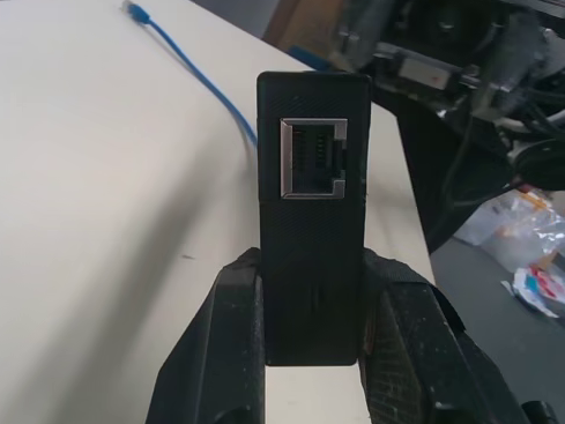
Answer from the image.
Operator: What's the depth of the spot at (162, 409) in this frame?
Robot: 2.3in
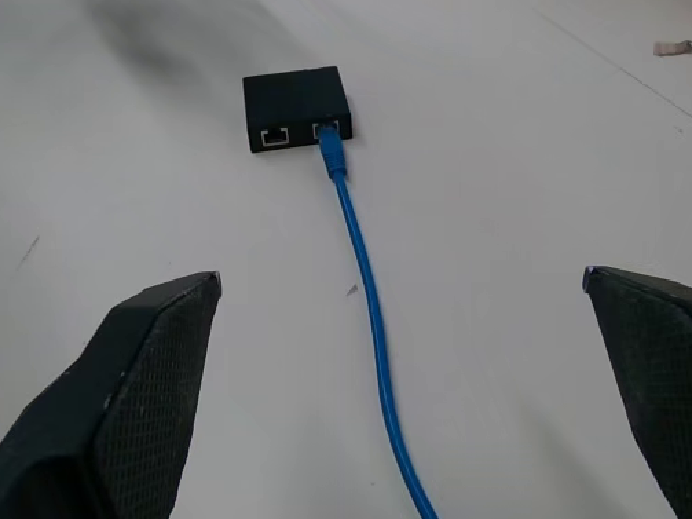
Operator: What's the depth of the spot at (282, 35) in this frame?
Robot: 13.9in
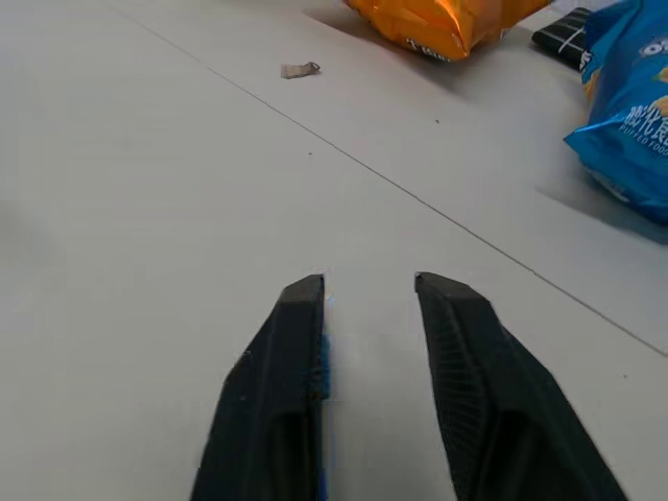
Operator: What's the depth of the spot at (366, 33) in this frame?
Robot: 12.9in
